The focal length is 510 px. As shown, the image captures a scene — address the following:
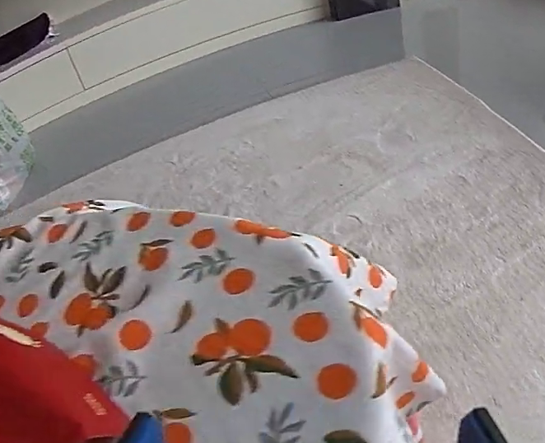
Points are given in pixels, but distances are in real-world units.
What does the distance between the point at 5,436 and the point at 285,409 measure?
14.8cm

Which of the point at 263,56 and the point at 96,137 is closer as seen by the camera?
the point at 96,137

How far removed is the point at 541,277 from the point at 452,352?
207 mm

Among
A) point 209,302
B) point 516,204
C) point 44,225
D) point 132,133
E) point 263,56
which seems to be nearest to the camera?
point 209,302

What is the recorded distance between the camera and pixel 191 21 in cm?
160.2

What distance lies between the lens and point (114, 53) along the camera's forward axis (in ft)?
5.169

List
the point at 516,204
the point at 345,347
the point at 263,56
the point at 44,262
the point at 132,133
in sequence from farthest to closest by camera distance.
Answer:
the point at 263,56 → the point at 132,133 → the point at 516,204 → the point at 44,262 → the point at 345,347

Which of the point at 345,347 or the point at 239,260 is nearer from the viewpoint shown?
the point at 345,347

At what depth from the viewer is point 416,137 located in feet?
3.497

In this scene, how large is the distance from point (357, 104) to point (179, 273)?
3.203ft

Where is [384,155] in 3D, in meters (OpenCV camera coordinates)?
(0.232, -0.142, 1.037)

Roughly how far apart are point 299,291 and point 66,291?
174mm

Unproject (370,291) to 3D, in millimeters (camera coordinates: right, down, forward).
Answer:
(82, 57, 413)

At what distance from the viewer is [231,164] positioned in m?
1.126

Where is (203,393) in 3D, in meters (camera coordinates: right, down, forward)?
(-0.038, 0.091, 0.260)

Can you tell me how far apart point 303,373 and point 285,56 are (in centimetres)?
142.1

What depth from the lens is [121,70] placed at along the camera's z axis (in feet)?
5.300

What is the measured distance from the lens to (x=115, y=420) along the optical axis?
9.55 inches

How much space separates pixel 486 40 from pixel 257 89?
0.722 meters

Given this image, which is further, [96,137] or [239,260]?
[96,137]

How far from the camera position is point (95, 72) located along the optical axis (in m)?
1.591

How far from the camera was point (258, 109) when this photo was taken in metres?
1.290

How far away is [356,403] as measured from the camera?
23.5 centimetres
